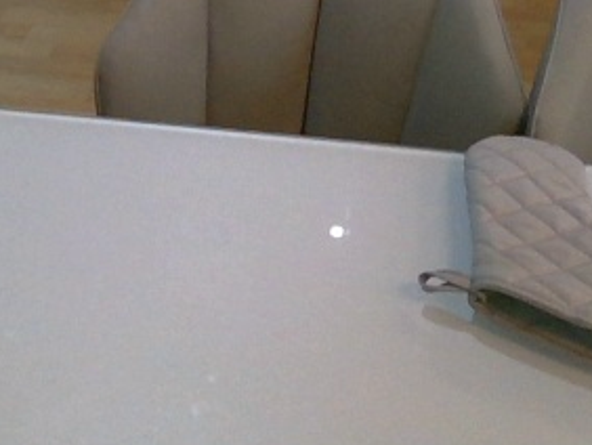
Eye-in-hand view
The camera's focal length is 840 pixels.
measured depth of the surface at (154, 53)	85.5 cm
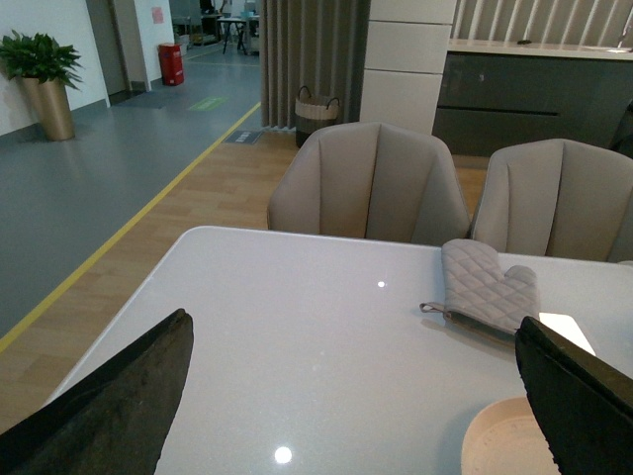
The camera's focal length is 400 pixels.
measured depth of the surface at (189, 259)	74.7 cm
